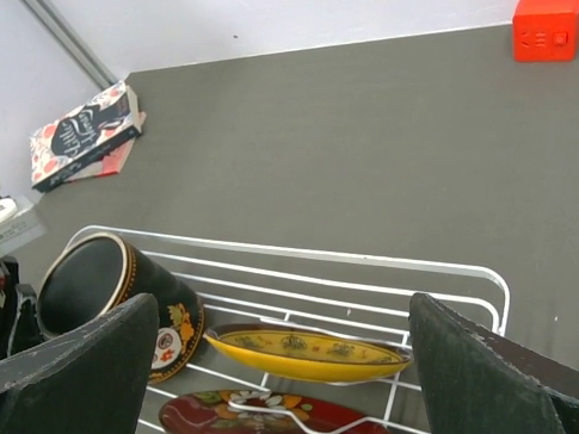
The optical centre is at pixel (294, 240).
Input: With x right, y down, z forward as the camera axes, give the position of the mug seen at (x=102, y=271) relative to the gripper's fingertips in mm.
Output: (-155, 6, 235)
